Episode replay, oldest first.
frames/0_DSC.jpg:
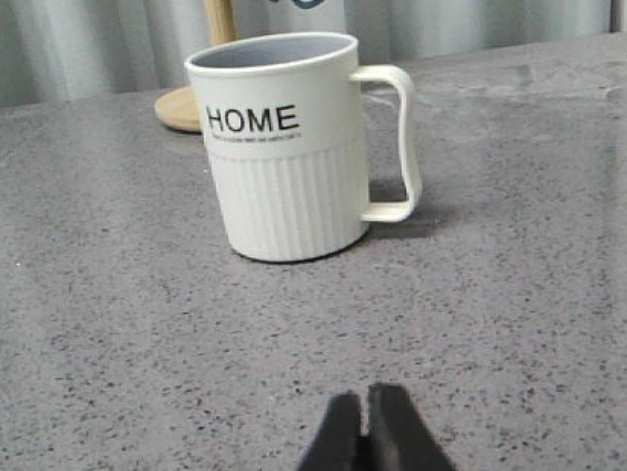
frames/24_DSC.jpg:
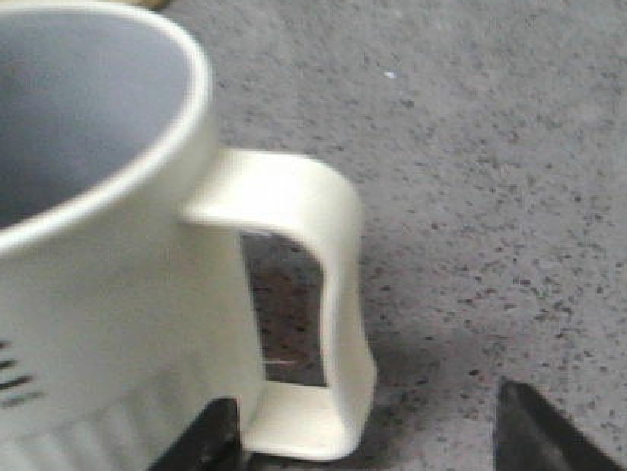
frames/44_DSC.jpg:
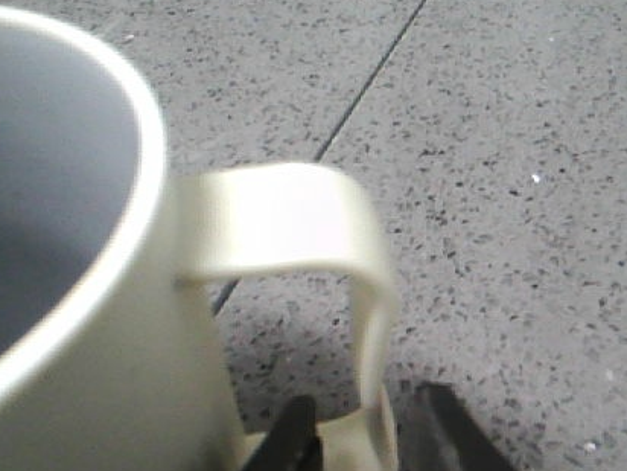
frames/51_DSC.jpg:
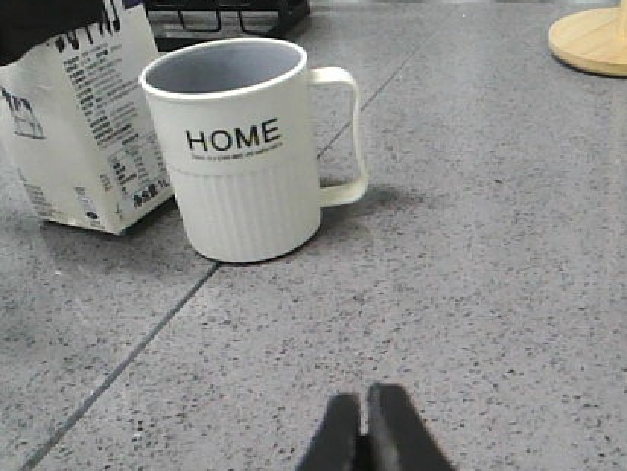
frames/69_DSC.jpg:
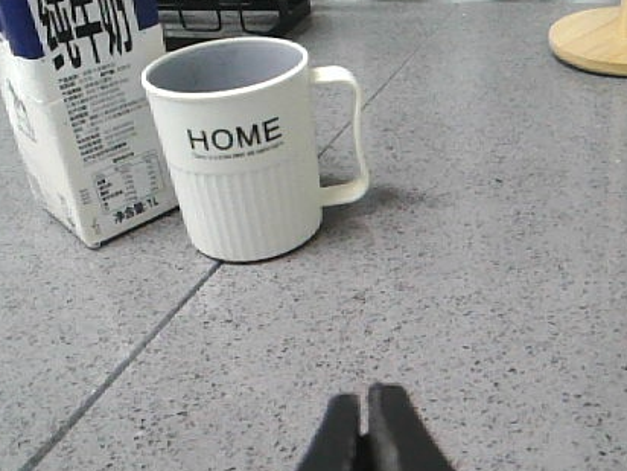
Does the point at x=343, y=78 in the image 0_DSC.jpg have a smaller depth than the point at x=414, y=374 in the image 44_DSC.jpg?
no
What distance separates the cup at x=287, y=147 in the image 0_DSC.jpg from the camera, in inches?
13.4 in
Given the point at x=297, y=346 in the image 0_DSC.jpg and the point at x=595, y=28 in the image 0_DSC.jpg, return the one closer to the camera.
the point at x=297, y=346 in the image 0_DSC.jpg
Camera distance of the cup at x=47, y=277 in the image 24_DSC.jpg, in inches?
4.3 in
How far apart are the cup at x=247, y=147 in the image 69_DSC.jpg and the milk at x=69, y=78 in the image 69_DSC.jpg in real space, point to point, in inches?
3.9 in
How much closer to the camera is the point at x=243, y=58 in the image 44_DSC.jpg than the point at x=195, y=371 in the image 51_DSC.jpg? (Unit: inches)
2.6 in
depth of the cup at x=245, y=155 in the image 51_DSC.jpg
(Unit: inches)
14.2 in
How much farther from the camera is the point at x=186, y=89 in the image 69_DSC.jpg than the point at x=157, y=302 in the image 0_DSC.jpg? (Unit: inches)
2.2 in
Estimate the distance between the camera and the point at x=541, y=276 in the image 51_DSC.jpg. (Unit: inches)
14.0 in
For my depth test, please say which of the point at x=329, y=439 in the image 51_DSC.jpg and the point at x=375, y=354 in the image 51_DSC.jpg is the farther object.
the point at x=375, y=354 in the image 51_DSC.jpg
